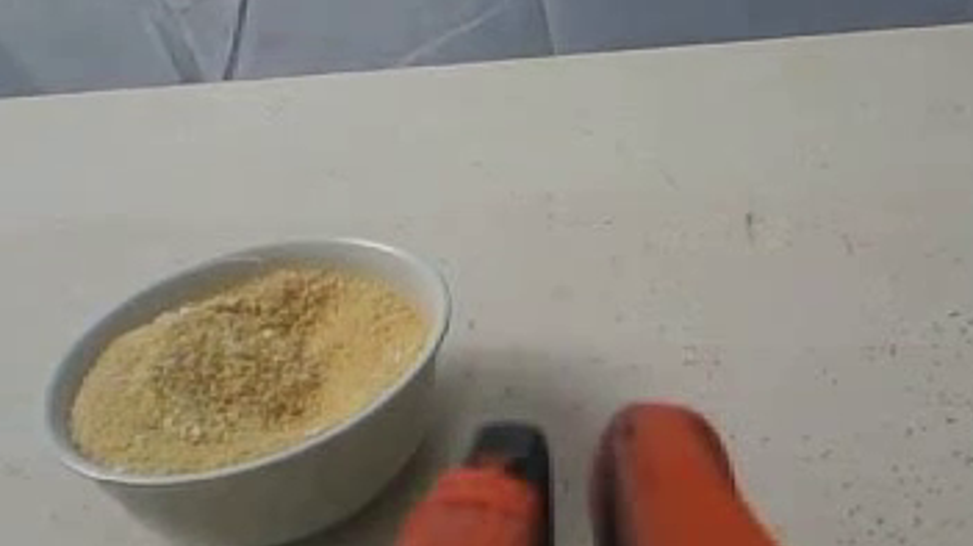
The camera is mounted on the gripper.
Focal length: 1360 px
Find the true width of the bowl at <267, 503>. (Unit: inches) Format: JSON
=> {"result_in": 4.3}
